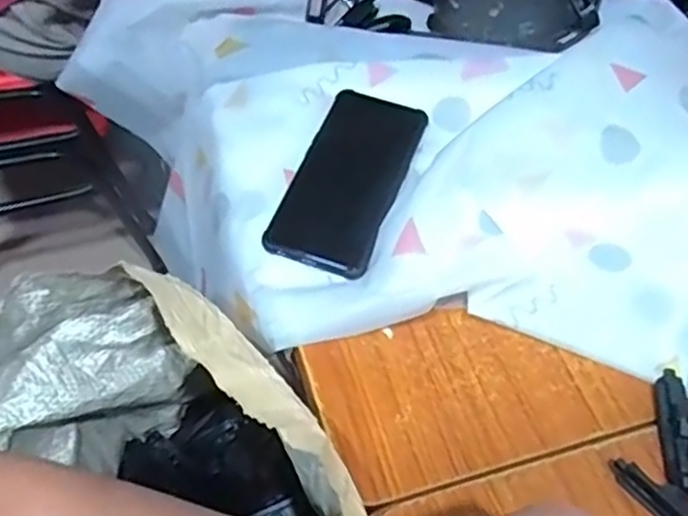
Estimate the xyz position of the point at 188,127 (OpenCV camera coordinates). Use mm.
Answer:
(-135, -113, 615)

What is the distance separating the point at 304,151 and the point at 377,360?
0.575 feet

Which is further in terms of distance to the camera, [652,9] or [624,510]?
[652,9]

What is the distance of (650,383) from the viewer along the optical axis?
439mm

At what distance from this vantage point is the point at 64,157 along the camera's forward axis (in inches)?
37.61

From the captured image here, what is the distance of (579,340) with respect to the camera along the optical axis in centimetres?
45.5

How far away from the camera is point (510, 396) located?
0.436 m

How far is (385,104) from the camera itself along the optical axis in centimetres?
55.5

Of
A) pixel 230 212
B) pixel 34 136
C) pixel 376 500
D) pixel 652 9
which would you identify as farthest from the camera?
pixel 34 136

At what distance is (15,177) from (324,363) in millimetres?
691

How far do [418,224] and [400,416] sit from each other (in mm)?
123

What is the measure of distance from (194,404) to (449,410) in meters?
0.271

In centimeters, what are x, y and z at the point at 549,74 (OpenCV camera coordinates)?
(15.0, -13.3, 51.4)

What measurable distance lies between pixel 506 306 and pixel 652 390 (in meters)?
0.101

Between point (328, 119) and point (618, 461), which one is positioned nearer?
point (618, 461)

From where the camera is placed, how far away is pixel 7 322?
443mm

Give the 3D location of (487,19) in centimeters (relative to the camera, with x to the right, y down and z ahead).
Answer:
(13.0, -21.7, 64.0)

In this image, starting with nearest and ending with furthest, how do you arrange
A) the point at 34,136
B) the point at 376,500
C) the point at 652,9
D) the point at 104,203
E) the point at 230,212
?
the point at 376,500, the point at 230,212, the point at 652,9, the point at 34,136, the point at 104,203

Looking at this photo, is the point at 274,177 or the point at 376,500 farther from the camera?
the point at 274,177

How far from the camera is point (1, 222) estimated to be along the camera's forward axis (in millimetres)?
1179

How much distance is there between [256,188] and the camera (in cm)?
51.4

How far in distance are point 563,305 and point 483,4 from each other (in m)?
0.319

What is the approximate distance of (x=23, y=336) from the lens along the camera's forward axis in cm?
46.1
